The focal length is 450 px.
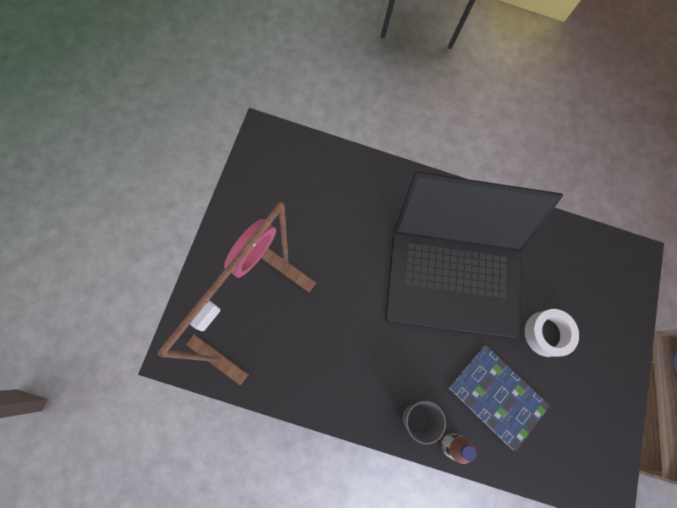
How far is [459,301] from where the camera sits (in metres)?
1.128

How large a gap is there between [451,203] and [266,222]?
547 mm

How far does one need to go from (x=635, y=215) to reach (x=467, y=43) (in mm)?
1290

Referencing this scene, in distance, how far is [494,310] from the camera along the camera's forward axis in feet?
3.711

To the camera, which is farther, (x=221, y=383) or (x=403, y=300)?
(x=403, y=300)

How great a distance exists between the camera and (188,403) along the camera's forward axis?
1.899 meters

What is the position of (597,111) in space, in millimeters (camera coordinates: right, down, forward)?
(1430, -789, 2465)

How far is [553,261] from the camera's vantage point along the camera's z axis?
119.3 centimetres

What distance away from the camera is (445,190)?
1.026 m

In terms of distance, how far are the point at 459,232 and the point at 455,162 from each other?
4.185ft

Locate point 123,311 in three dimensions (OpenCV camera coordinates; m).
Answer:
(-0.947, 0.256, 1.967)

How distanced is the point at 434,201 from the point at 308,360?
19.06 inches

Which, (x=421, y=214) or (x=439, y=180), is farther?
(x=421, y=214)

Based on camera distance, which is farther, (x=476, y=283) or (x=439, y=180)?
(x=476, y=283)

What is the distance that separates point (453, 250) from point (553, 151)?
157.5 centimetres

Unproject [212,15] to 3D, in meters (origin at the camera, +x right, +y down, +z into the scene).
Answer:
(-0.673, -1.276, 2.387)

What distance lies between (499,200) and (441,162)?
131.4 centimetres

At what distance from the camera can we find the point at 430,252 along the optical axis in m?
1.153

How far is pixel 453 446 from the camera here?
971 millimetres

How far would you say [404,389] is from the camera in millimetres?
1074

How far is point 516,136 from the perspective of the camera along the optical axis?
237.6cm
